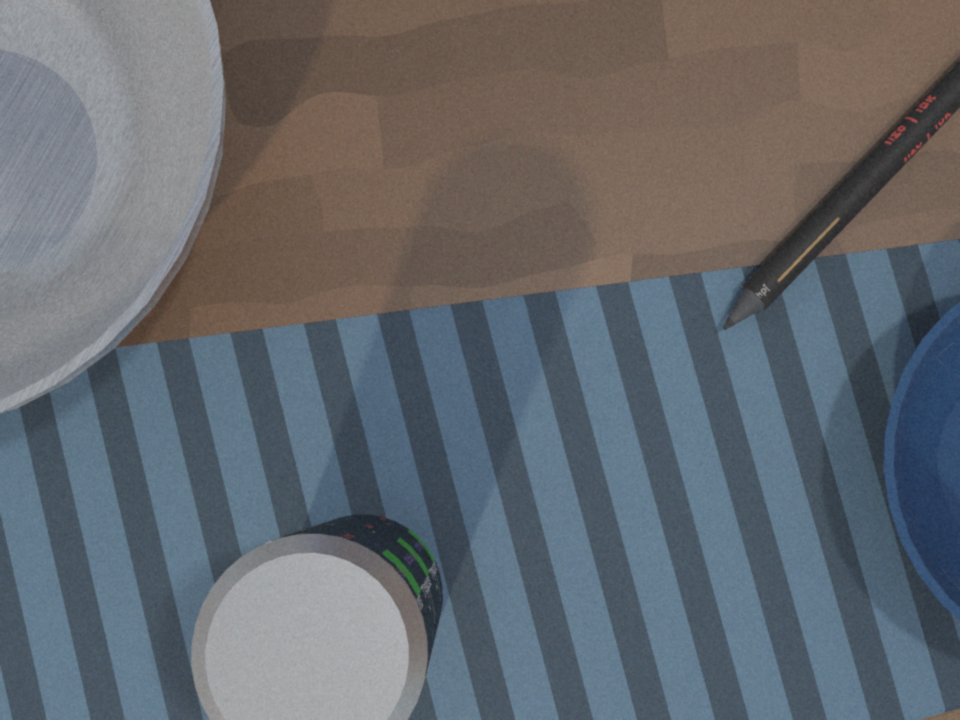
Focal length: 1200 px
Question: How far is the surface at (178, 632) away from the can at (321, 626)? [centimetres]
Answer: about 15.0 centimeters

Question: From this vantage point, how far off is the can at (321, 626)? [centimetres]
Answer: about 26.6 centimeters

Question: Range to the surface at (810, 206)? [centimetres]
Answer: about 41.1 centimeters

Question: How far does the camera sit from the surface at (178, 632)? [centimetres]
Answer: about 39.8 centimeters

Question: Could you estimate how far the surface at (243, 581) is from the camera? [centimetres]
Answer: about 26.7 centimeters

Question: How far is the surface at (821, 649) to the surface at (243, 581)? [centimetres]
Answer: about 21.6 centimeters

